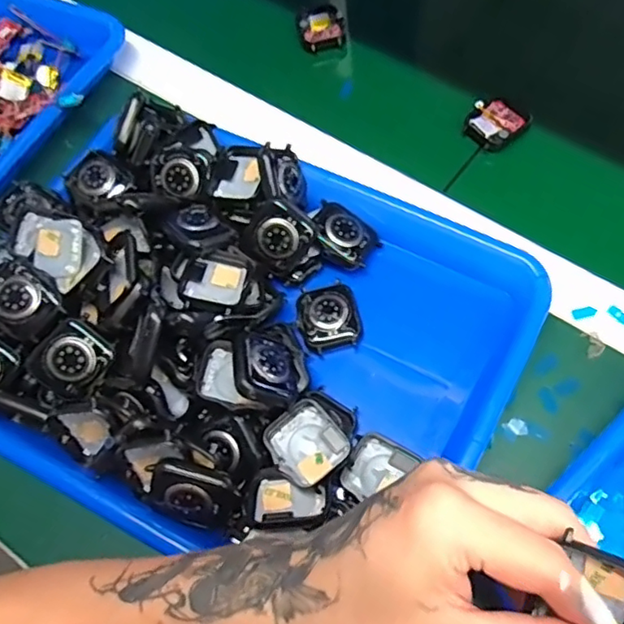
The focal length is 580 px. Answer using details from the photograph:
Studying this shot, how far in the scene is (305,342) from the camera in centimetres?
36.5

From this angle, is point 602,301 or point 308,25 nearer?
point 602,301

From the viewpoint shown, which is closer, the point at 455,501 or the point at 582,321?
the point at 455,501

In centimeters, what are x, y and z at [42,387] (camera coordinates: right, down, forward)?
(-15.3, 4.7, 35.8)

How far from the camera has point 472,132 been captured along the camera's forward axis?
429mm

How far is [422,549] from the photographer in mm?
187

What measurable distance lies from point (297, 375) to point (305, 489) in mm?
64

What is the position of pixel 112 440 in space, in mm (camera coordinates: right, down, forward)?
(-102, 70, 317)

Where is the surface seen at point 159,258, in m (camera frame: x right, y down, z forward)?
(-0.088, -0.029, 0.367)

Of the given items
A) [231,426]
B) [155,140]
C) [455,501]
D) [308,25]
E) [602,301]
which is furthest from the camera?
[308,25]

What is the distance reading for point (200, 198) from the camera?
0.393m

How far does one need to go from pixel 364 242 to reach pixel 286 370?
0.355 feet

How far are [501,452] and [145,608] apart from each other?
0.202m

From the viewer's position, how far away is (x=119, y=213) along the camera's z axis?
0.370 meters

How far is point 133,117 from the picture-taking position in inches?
16.30

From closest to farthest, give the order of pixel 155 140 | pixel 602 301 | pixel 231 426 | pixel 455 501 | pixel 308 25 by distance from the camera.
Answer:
pixel 455 501, pixel 231 426, pixel 602 301, pixel 155 140, pixel 308 25

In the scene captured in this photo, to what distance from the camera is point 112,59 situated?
49.9cm

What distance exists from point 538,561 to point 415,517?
0.044m

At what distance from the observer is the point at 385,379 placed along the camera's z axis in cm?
35.3

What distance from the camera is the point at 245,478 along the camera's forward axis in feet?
1.056

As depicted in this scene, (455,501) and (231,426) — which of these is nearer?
(455,501)

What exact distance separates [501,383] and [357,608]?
0.535ft

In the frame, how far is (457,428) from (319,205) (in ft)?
0.570
